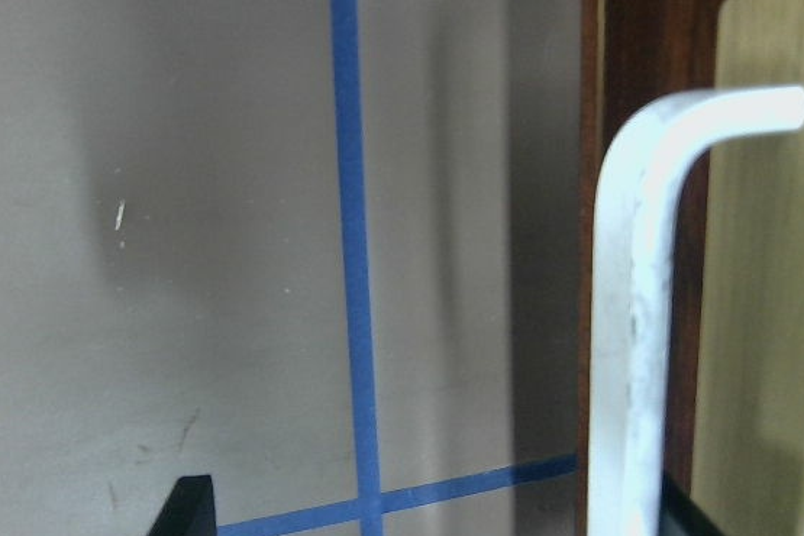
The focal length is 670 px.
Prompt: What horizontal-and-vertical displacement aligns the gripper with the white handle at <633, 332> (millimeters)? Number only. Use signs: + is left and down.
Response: (-36, -47)

